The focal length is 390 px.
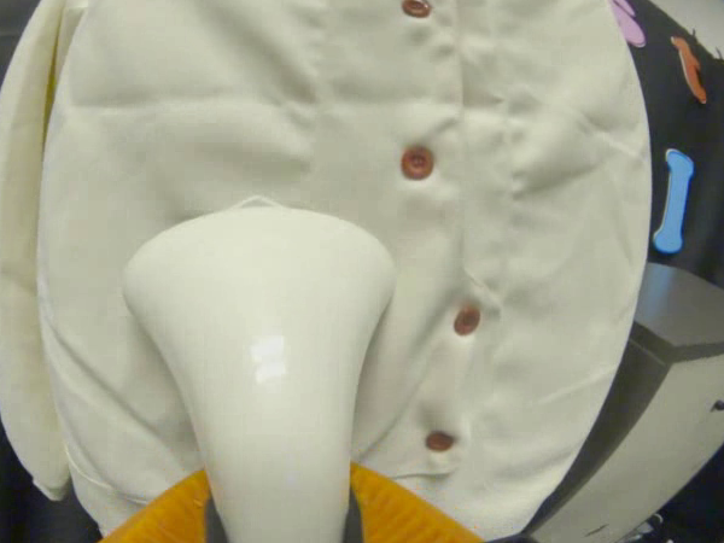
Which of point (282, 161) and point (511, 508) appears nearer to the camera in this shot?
point (282, 161)

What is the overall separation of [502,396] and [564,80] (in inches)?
8.24

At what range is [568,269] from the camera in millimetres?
193

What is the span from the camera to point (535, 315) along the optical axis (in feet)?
0.642

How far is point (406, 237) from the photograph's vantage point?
172mm

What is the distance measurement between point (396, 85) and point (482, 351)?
6.08 inches

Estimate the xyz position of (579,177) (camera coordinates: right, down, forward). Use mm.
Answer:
(124, -61, 186)

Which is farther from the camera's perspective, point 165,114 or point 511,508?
point 511,508

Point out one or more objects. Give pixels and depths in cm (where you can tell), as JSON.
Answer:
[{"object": "grey cabinet", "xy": [667, 384]}, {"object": "hanging cream shirt", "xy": [257, 94], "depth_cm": 14.8}, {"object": "cream buttoned shirt", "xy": [281, 167], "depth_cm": 15.5}, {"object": "garment steamer", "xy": [260, 336]}]

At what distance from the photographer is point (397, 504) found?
3.69 inches

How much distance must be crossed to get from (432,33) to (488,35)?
0.034m

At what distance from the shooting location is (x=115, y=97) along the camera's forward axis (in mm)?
135

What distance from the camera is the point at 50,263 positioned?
0.139 meters

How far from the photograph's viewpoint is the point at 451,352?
0.186 m

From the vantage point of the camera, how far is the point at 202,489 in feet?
0.312

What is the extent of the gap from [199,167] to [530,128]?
0.163m

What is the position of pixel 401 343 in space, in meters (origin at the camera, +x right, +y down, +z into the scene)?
(0.019, 0.037, 0.176)
